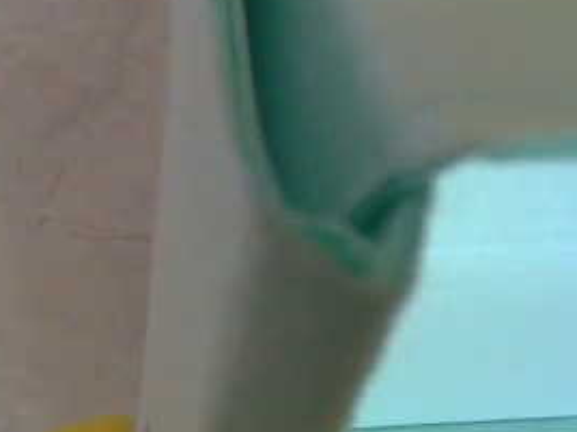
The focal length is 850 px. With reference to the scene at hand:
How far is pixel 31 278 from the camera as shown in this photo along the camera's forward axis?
13.6 centimetres

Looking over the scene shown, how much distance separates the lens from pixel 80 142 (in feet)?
0.501

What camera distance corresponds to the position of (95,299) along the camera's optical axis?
136 mm

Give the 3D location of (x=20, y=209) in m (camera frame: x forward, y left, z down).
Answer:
(0.142, 0.046, -0.001)

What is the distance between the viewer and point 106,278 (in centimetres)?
13.8

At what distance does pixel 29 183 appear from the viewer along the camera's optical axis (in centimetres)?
14.6

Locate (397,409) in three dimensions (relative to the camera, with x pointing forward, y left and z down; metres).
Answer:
(0.133, -0.016, 0.029)

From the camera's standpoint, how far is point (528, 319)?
0.394ft

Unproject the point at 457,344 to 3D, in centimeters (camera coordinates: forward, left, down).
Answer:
(12.2, -2.3, 1.7)

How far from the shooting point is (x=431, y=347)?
121 mm

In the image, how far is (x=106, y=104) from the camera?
0.159 m

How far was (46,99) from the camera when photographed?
15.7 cm
